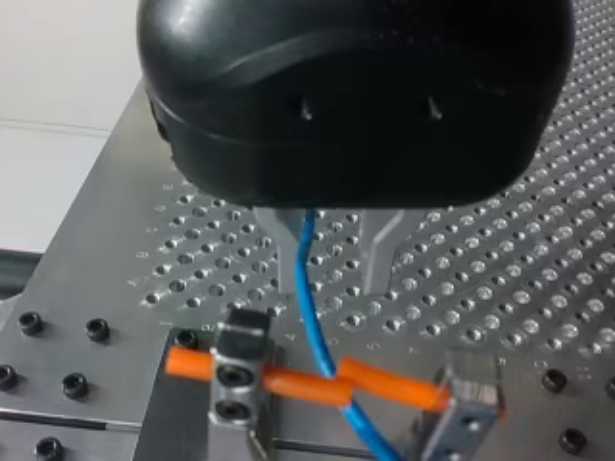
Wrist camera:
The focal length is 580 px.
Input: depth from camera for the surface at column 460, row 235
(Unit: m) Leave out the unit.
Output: 0.351
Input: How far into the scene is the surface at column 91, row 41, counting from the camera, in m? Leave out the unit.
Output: 1.342
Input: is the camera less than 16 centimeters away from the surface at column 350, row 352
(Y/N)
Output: N
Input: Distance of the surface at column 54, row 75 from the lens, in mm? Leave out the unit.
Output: 1411
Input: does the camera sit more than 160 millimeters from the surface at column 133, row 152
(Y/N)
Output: Y
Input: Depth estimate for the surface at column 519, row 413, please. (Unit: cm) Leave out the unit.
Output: 26.2
